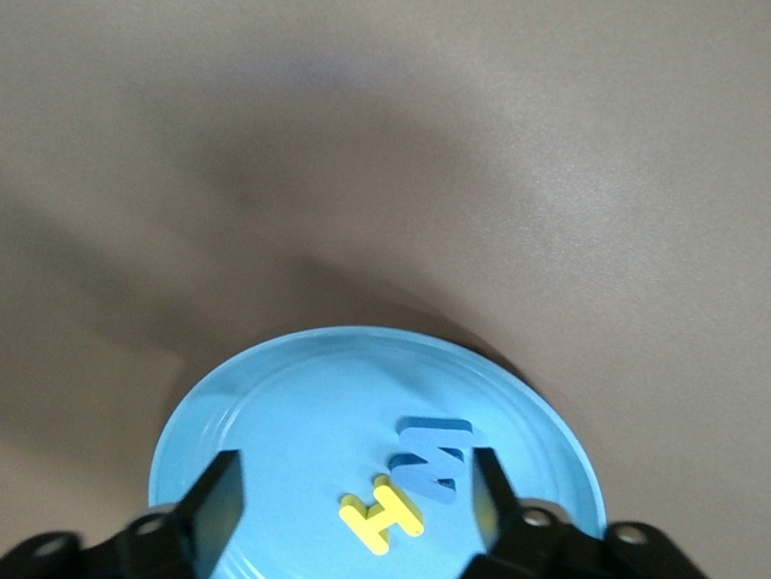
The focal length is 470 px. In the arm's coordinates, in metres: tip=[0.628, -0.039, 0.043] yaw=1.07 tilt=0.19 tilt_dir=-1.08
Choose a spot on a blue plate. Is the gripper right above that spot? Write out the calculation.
Blue plate: at (311, 403)
Spot straight below the gripper: (372, 403)
Offset right in the picture ≈ -0.027 m
Offset up in the picture ≈ -0.001 m
Picture right, in the arm's axes = (cos(yaw), sin(yaw)) = (cos(1.07), sin(1.07)) = (0.480, 0.877)
Picture up, in the arm's axes = (-sin(yaw), cos(yaw)) = (-0.877, 0.480)
Move = offset right * picture right + offset up * picture up = -0.027 * (0.480, 0.877) + (-0.001) * (-0.877, 0.480) = (-0.012, -0.024) m
New position = tip + move = (0.628, -0.039) + (-0.012, -0.024) = (0.616, -0.063) m
Distance to move = sqrt((-0.012)^2 + (-0.024)^2) = 0.027 m
Lined up (within 0.02 m)? 0.027 >= 0.02, so no
